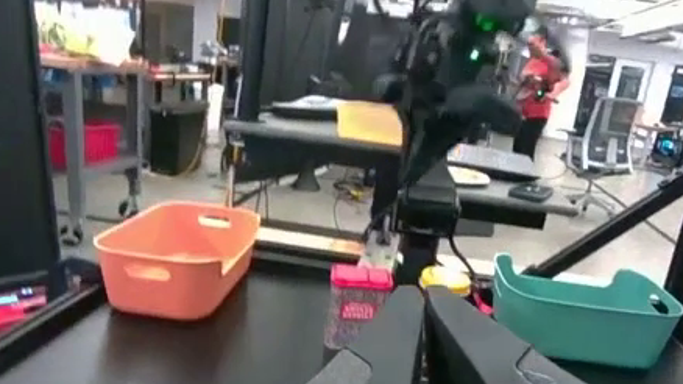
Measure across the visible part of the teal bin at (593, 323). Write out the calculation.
Physical size: about 19.4 cm
Edge pixels: (494, 301), (674, 325)
Size in the image = sqrt((674 - 494)^2 + (325 - 301)^2) = 182 px
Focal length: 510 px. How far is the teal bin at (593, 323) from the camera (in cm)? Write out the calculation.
Distance = focal length * physical size / size in the image = 510 * 19.4 / 182 = 54.4 cm
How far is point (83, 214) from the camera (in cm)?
281.5
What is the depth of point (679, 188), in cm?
64.1
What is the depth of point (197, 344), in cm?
52.2
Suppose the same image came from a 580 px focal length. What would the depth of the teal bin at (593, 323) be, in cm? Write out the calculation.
Distance = focal length * physical size / size in the image = 580 * 19.4 / 182 = 61.8 cm
